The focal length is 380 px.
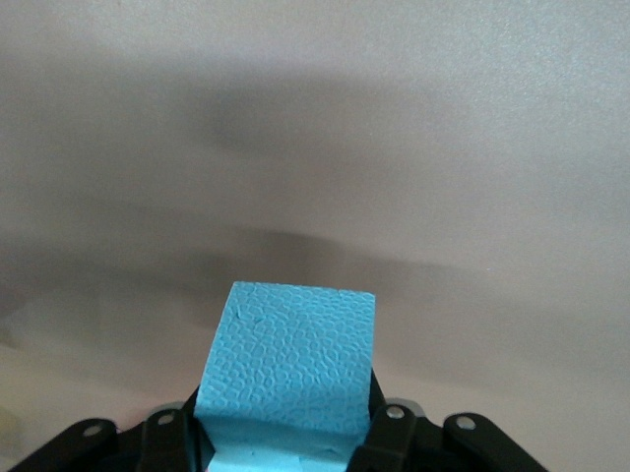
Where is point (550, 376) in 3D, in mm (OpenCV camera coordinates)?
(145, 86, 234)

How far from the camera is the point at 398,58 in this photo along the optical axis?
0.183 meters

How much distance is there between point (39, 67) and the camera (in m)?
0.218

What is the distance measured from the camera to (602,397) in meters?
0.234

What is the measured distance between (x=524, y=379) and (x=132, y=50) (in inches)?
11.89

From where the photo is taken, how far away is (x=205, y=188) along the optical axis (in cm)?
22.8

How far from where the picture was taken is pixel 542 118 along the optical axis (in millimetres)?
181

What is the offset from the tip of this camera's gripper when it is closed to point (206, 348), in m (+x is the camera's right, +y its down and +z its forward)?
(-0.070, 0.022, 0.115)

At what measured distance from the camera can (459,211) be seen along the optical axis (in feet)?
0.675

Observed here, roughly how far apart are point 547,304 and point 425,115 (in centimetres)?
12.9

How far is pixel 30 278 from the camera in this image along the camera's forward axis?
284 millimetres

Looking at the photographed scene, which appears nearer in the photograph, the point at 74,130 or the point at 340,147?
the point at 340,147

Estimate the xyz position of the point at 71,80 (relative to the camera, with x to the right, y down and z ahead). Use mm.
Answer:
(-142, -91, 217)

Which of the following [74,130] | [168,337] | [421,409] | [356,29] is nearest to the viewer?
[356,29]

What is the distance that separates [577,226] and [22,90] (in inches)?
12.77

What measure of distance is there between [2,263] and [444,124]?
32.3 cm

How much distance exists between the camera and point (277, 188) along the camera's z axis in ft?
0.721

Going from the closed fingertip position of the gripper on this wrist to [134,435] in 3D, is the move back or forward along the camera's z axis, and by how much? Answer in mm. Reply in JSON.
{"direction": "back", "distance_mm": 52}

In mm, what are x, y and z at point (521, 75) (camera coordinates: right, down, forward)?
(95, -76, 176)

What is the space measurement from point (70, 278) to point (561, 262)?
322mm

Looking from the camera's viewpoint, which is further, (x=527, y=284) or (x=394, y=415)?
(x=527, y=284)

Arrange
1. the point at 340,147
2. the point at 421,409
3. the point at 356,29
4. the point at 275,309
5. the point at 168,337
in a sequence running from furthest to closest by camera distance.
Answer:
the point at 168,337
the point at 421,409
the point at 340,147
the point at 356,29
the point at 275,309

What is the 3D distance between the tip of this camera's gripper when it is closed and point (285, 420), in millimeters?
51

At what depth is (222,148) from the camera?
217mm

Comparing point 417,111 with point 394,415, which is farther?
point 417,111

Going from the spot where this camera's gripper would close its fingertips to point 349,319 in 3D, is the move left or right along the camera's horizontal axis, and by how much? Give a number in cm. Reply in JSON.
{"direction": "right", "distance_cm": 2.3}

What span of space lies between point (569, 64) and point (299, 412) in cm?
18.7
